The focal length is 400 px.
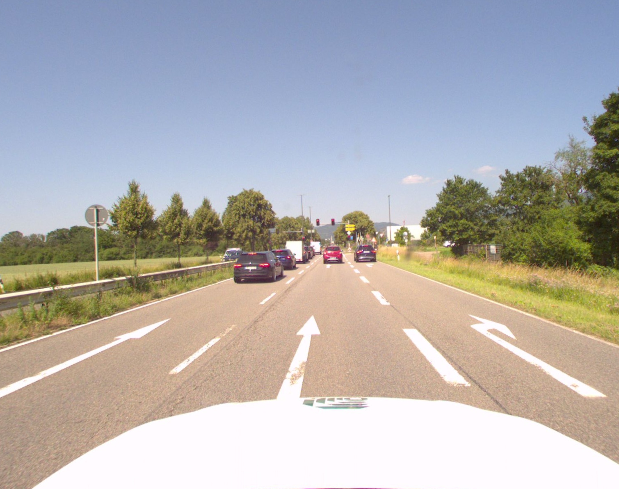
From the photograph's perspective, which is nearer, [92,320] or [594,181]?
[92,320]

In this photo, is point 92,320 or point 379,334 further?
point 92,320

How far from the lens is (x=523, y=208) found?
142ft

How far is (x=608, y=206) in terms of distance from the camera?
1977 centimetres

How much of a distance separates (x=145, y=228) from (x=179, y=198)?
543 inches

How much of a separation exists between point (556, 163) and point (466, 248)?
58.9 feet

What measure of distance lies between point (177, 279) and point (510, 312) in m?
12.9

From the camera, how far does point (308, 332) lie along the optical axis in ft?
23.4

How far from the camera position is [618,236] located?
21.5m

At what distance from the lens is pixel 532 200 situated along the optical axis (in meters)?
42.3

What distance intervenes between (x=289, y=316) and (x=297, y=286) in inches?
272

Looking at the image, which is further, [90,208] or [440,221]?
[440,221]

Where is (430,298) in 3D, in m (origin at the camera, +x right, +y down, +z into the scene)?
(3.45, 1.53, 11.14)

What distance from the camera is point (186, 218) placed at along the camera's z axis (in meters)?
54.2

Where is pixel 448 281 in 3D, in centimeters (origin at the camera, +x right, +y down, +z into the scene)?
(541, 143, 1518)

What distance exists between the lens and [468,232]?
41457 mm

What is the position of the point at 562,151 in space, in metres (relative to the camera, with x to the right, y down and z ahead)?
(18.13, -6.56, 27.66)

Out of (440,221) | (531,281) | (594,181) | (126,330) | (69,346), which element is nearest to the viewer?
(69,346)

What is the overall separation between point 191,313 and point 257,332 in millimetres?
2983

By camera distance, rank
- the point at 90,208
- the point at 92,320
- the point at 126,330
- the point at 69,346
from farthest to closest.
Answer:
1. the point at 90,208
2. the point at 92,320
3. the point at 126,330
4. the point at 69,346

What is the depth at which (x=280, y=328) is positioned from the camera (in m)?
7.69

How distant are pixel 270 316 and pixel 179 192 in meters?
50.9

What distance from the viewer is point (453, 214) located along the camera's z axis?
1664 inches
